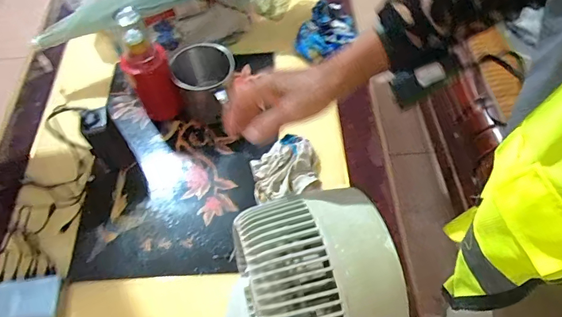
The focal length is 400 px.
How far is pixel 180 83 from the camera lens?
30.97 inches

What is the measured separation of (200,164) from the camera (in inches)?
31.94

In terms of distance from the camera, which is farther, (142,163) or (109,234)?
(142,163)

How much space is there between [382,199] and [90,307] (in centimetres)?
53.9

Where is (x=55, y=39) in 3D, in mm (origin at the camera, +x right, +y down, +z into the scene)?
(-480, -253, 871)

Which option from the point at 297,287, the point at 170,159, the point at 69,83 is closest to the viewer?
the point at 297,287

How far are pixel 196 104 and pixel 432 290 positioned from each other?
779 mm

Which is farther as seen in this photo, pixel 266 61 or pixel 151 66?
pixel 266 61

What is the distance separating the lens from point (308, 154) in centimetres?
76.2

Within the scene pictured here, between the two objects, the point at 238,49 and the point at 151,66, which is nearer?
the point at 151,66

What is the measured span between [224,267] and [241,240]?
10.06 inches

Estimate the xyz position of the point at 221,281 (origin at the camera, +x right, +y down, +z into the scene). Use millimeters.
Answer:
(-102, 209, 684)

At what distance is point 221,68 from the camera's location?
0.864 metres

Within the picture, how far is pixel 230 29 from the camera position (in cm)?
96.3

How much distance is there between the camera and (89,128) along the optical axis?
714mm

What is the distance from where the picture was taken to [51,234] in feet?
2.409

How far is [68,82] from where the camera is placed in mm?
937

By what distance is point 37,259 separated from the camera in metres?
0.701

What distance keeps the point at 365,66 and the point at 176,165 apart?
1.678 ft

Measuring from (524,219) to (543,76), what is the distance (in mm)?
98

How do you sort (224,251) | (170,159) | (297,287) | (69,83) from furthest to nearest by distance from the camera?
(69,83)
(170,159)
(224,251)
(297,287)

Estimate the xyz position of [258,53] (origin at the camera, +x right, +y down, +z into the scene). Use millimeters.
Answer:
(-54, -259, 1003)

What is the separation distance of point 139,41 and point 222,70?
192mm
